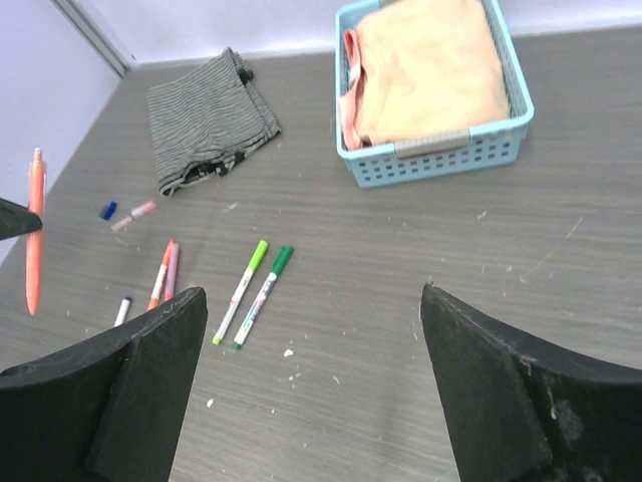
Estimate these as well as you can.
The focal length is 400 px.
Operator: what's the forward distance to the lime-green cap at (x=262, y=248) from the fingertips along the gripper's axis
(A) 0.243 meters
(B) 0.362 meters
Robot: A
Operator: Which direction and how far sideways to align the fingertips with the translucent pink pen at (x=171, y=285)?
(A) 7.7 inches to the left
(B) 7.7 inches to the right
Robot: A
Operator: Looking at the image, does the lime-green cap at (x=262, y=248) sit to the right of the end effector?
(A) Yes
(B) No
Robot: B
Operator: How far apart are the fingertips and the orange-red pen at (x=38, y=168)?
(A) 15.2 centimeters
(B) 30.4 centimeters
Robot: B
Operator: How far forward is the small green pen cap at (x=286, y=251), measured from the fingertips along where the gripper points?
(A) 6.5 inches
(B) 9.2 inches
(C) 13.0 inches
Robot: B
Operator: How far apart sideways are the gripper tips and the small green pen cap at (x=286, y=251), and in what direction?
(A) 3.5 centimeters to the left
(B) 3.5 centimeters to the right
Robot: A
